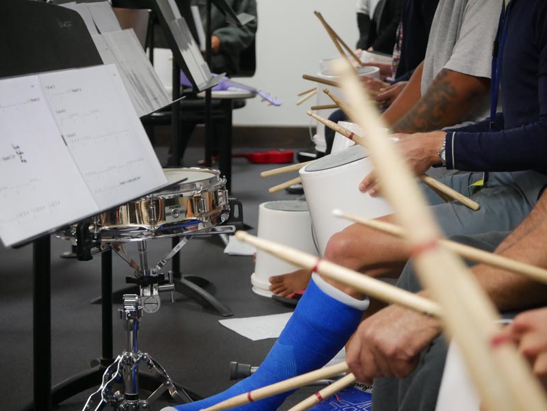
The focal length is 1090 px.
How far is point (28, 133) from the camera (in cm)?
205.1
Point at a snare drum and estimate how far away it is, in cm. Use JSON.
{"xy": [169, 207], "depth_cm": 238.7}
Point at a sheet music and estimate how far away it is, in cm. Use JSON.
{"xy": [103, 133], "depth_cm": 221.4}
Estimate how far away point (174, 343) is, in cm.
301.4
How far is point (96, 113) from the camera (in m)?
2.218
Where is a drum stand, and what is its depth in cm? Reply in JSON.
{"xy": [130, 370], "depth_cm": 233.7}
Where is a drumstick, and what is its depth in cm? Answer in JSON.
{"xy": [345, 276], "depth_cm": 139.2}
